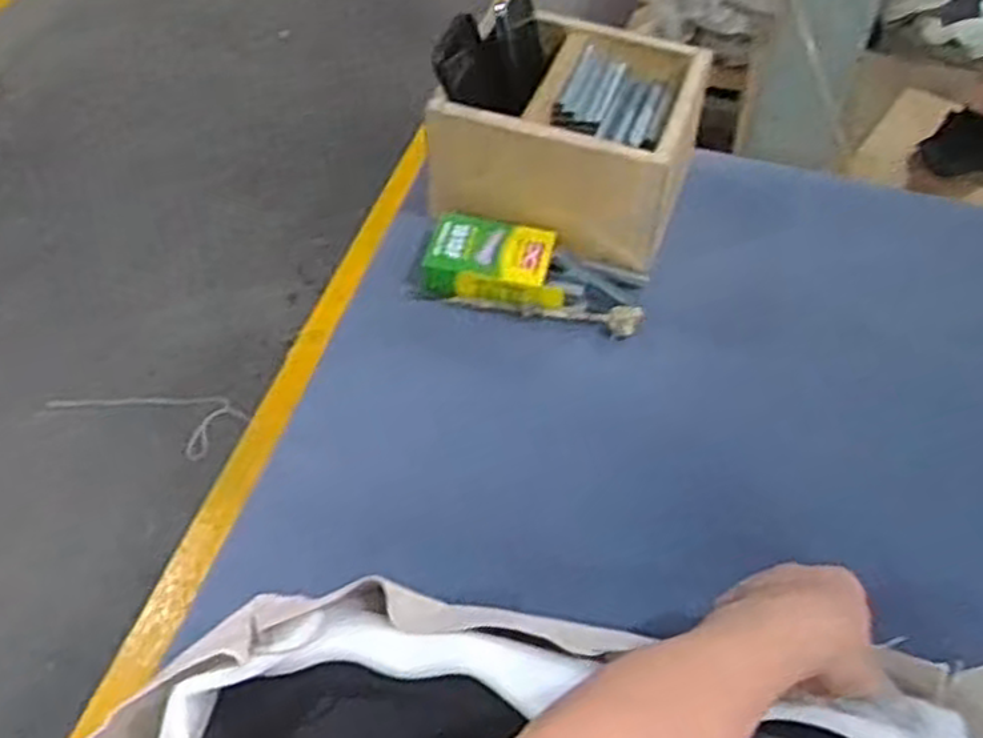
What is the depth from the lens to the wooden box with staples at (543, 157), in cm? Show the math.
Edge pixels: (426, 104), (689, 168)
Physical size parallel to the image plane: about 25.9 cm
Size in the image = sqrt((689 - 426)^2 + (168 - 104)^2) = 271 px
Focal length: about 980 px
Distance = focal length * physical size / size in the image = 980 * 25.9 / 271 = 93.7 cm
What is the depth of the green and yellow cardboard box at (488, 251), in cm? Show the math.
Edge pixels: (424, 250), (548, 273)
Physical size parallel to the image plane: about 11.6 cm
Size in the image = sqrt((548 - 424)^2 + (273 - 250)^2) = 126 px
Distance = focal length * physical size / size in the image = 980 * 11.6 / 126 = 90.2 cm
